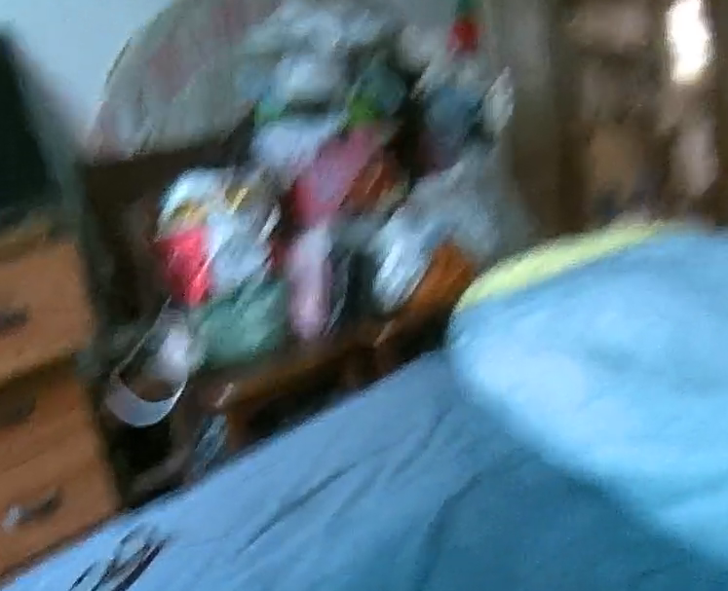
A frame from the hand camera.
Q: Along the viewing direction, how far away is the point at x=224, y=358 in metres? Answer in JSON.
A: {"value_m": 1.62}
Q: What distance is the point at x=321, y=245 from the camera at in metres? Answer in JSON.
A: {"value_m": 1.82}
Q: For the point at x=469, y=578 and the point at x=78, y=558, whose distance to the camera is larger? Answer in JSON.
A: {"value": "point at x=78, y=558"}
